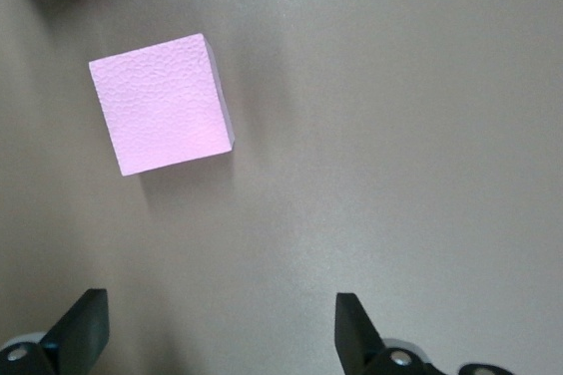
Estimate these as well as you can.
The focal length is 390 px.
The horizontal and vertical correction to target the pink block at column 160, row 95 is 1 inch to the left and 4 inches up.
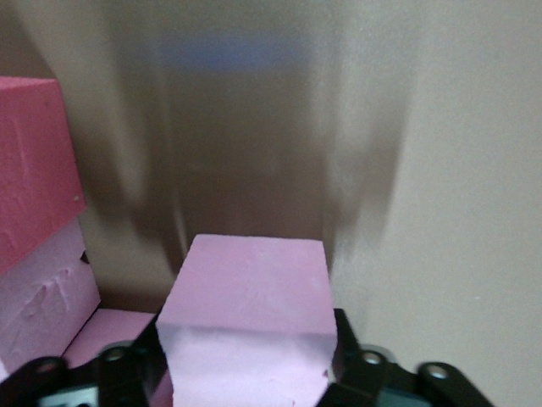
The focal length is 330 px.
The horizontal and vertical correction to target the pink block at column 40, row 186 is 3 inches to the left and 3 inches up.
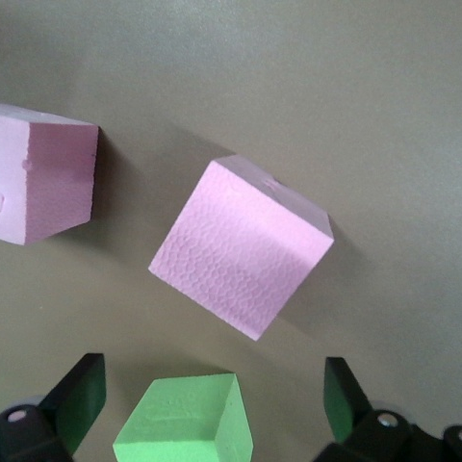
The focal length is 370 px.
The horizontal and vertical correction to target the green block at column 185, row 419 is 1 inch to the left and 2 inches down.
